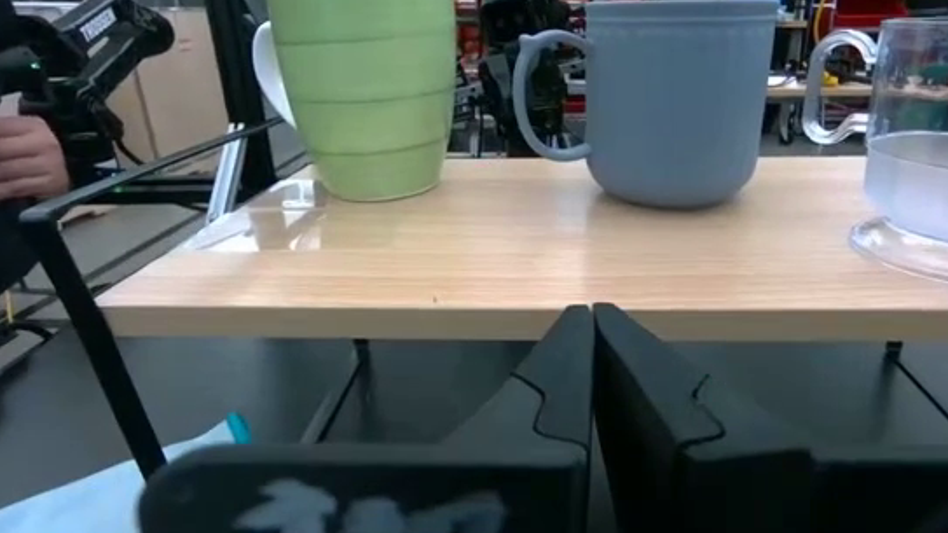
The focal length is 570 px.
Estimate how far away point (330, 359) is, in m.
0.435
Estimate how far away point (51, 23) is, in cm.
65.7
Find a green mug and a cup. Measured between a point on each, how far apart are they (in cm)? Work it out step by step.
Green mug: at (353, 46), depth ≈ 25.1 cm
Cup: at (676, 53), depth ≈ 23.3 cm
Difference across the image ≈ 13.9 cm
Depth difference = 25.1 − 23.3 = 1.8 cm
Total distance = √(difference across the image² + depth difference²) = √(13.9² + 1.8²) = 14.0 cm
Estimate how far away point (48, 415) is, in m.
0.373
